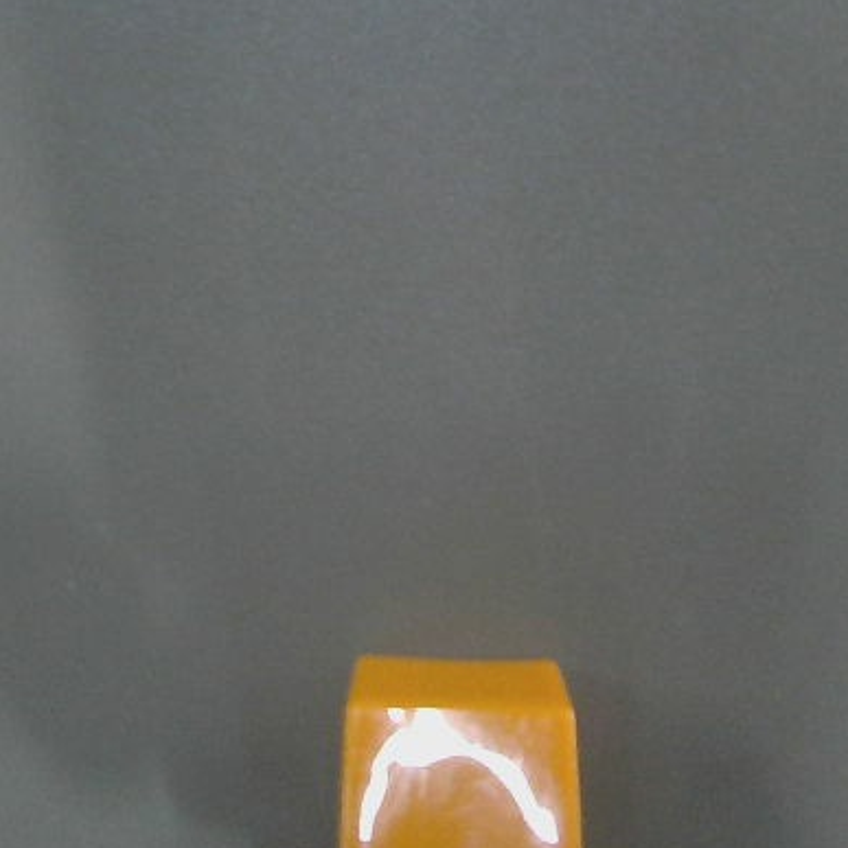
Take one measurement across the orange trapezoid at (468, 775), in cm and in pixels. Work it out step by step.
True size ≈ 3.2 cm
Edges: (340, 775), (579, 775)
Apparent size = 579 - 340 = 239 px
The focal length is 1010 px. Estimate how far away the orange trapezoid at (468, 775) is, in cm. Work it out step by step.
Distance from the camera = focal length · true size / apparent size = 1010 · 3.2 / 239 = 13.5 cm
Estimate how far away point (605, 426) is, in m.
0.152
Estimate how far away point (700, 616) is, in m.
0.153
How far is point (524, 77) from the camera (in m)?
0.149
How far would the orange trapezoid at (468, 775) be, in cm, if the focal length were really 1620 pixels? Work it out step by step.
Distance from the camera = focal length · true size / apparent size = 1620 · 3.2 / 239 = 21.7 cm
